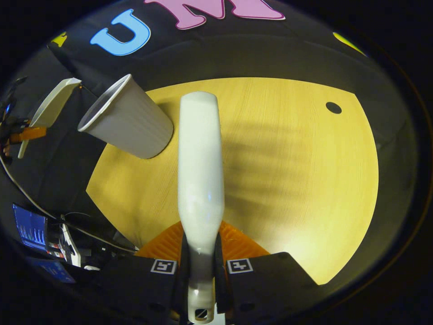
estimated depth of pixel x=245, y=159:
250 mm
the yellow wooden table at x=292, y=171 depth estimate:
218 mm
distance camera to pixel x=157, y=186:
292 mm
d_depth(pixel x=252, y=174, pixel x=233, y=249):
159 mm
